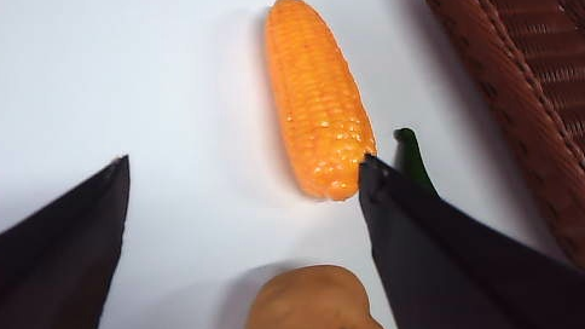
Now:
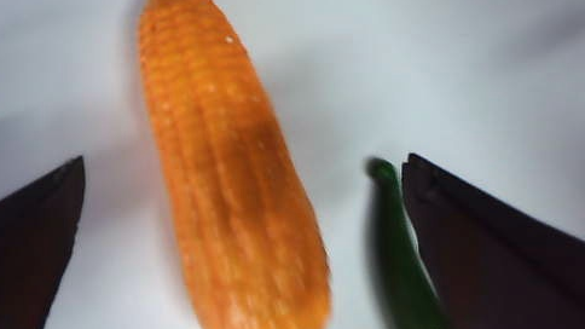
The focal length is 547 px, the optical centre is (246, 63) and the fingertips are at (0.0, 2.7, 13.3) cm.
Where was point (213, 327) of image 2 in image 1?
[303, 169]
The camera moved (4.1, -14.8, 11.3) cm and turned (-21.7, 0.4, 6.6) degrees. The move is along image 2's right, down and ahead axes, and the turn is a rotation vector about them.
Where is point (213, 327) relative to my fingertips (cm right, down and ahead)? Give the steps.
In image 1: (303, 169)
Lens distortion: small
Corrected for the turn = (303, 169) rotated by (21.7, -0.4, -6.6) degrees = (299, -47)
Disparity in y = -47 − 327 = -374 px
Pixels from centre = -47 − 63 = -110 px
Depth = (focal length × move down − pixels from centre × move ahead) ÷ disparity = (547 × (-14.8) − (-110) × 11.3) ÷ (-374) = (-8095.6 − (-1243)) ÷ (-374) = -6852.6 ÷ (-374) = 18.3 cm
Right of the camera = (x − centre x) × depth ÷ focal length = (213 − 246) × 18.3 ÷ 547 = -1.1 cm
Down from the camera = (y − centre y) × depth ÷ focal length = (327 − 63) × 18.3 ÷ 547 = 8.8 cm
From the fingertips = (right, down, depth) − fingertips = (-1.1, 8.8, 18.3) − (0.0, 2.7, 13.3) = (-1.1, 6.1, 5.0) cm
Between the fingers? no
